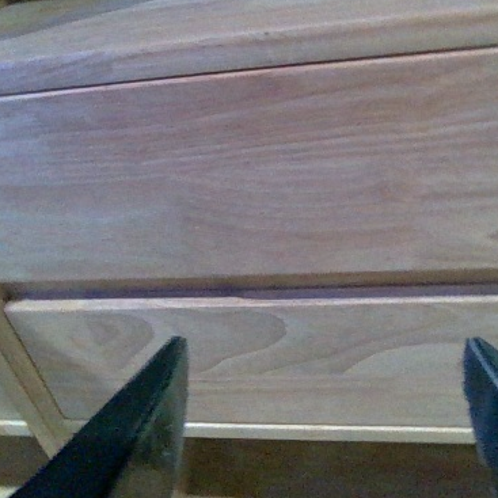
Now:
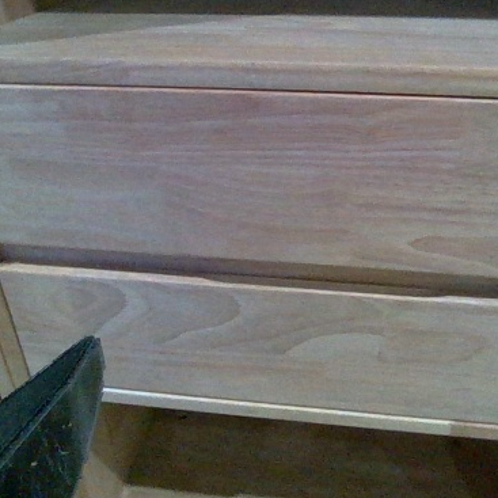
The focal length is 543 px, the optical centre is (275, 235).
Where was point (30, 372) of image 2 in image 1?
[63, 411]
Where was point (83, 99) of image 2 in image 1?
[62, 107]
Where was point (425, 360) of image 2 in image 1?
out of view
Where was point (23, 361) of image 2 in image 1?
[53, 402]
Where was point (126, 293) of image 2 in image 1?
[152, 323]
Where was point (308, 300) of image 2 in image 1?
[367, 312]
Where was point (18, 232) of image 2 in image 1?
[18, 269]
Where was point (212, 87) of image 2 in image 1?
[218, 71]
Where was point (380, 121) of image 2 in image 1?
[444, 87]
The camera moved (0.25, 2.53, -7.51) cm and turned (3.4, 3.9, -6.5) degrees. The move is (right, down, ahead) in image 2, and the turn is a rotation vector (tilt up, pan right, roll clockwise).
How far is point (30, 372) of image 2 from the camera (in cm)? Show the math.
Match in image 1: (63, 411)
Lens distortion: small
Corrected for the turn = (63, 411) rotated by (-3.4, -3.9, 6.5) degrees = (-7, 425)
Disparity in y = 425 - 372 = 53 px
Pixels from centre = 425 - 235 = 190 px
Depth = (focal length × move down - pixels from centre × move ahead) / disparity = (543 × 2.53 - 190 × (-7.51)) / 53 = (1373.79 - (-1426.9)) / 53 = 2800.69 / 53 = 52.8 cm
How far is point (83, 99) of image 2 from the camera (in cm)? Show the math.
Match in image 1: (62, 107)
Lens distortion: small
Corrected for the turn = (62, 107) rotated by (-3.4, -3.9, 6.5) degrees = (36, 112)
Disparity in x = 36 - 83 = -47 px
Pixels from centre = 36 - 275 = -239 px
Depth = (focal length × move right - pixels from centre × move ahead) / disparity = (543 × 0.25 - (-239) × (-7.51)) / (-47) = (135.75 - 1794.89) / (-47) = -1659.14 / (-47) = 35.3 cm
